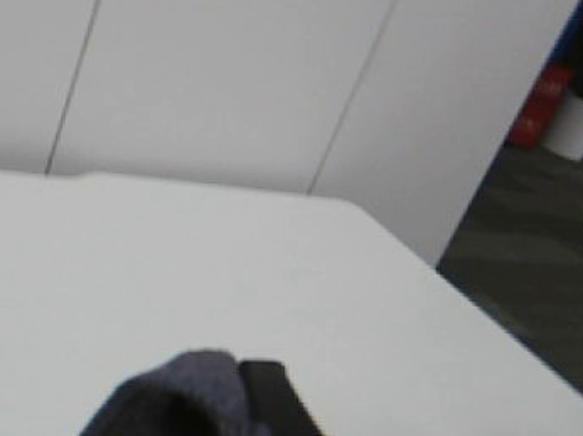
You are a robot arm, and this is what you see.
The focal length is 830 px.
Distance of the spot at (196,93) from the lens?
~3.3 ft
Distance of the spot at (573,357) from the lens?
~8.9 ft
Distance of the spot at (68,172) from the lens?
~3.1 ft
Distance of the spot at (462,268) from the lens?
~10.1 ft
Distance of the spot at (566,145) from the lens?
~17.6 ft
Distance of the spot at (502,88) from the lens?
~4.3 ft
